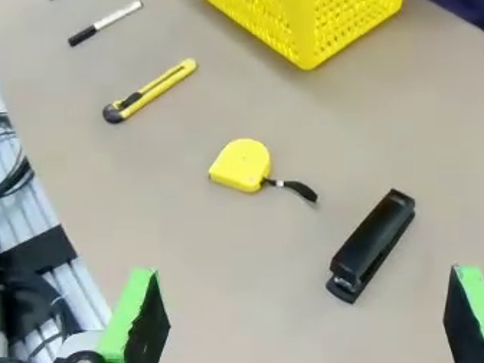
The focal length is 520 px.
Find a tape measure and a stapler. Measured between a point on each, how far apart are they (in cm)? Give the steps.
Tape measure: at (242, 166), depth ≈ 57.2 cm
Stapler: at (370, 245), depth ≈ 47.4 cm
Offset in the image plane ≈ 14.4 cm
Depth offset = 57.2 - 47.4 = 9.8 cm
Straight-line distance = √(offset in the image plane² + depth offset²) = √(14.4² + 9.8²) = 17.4 cm
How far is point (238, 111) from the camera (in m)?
0.655
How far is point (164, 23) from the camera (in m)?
0.787
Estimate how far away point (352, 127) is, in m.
0.621
